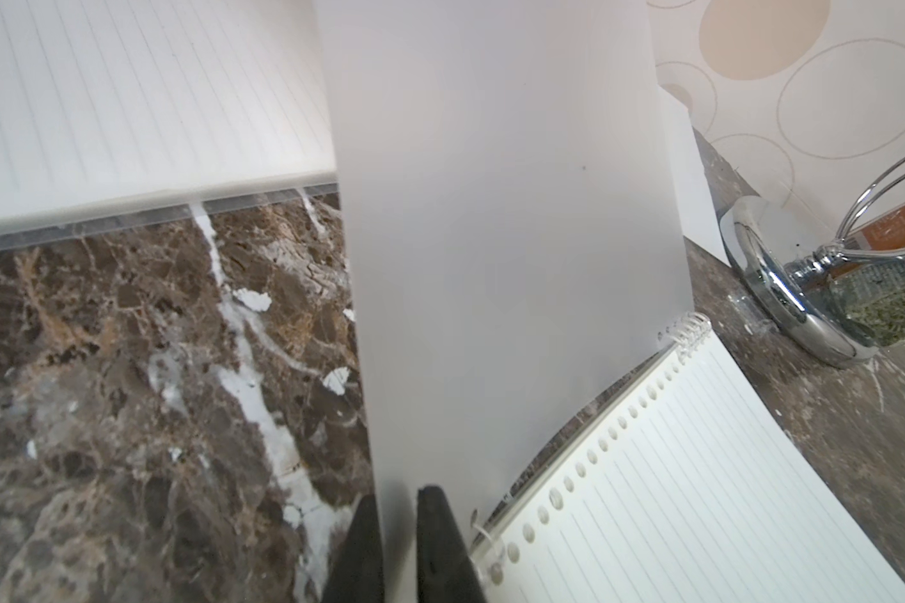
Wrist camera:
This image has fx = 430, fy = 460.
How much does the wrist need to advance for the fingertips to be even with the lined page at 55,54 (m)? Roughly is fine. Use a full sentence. Only counting the approach direction, the lined page at 55,54 is forward of the fingertip plane by 0.11m.
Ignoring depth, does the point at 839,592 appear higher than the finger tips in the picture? No.
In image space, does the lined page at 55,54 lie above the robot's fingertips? Yes.
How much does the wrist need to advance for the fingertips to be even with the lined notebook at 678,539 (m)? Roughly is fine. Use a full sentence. Only counting the approach direction, the lined notebook at 678,539 is forward of the fingertip plane by 0.04m.
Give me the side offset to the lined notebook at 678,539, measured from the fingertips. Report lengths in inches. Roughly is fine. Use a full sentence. The horizontal offset in the image from the tool tip to the lined notebook at 678,539 is 4in right.
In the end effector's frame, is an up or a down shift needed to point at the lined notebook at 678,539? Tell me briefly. Go down.
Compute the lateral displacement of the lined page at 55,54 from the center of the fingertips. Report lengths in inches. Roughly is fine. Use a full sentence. The left/right gap between the gripper fingers and the lined page at 55,54 measures 5in left.
